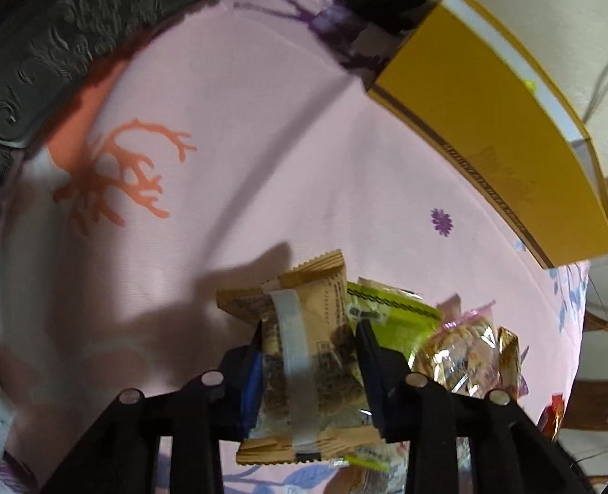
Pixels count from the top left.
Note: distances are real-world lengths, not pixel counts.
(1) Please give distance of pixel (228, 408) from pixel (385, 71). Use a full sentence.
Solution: A string stretched from pixel (228, 408) to pixel (385, 71) would measure 25.8cm.
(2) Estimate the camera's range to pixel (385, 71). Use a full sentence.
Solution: Pixel (385, 71) has a depth from the camera of 20.5cm.
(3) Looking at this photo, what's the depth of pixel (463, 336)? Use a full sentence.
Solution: Pixel (463, 336) appears at a camera distance of 17.4cm.
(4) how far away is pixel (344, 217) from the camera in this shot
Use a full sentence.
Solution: From the look of it, pixel (344, 217) is 19.6cm from the camera.
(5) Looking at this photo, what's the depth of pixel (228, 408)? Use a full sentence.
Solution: The camera sees pixel (228, 408) at a depth of 7.1cm.
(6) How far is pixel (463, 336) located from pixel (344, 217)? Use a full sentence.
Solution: The distance separating pixel (463, 336) and pixel (344, 217) is roughly 12.3cm.
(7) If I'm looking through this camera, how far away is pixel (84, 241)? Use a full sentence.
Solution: Pixel (84, 241) appears at a camera distance of 12.2cm.
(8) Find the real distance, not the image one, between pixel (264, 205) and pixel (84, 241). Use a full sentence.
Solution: Between pixel (264, 205) and pixel (84, 241), the distance is 11.3cm.
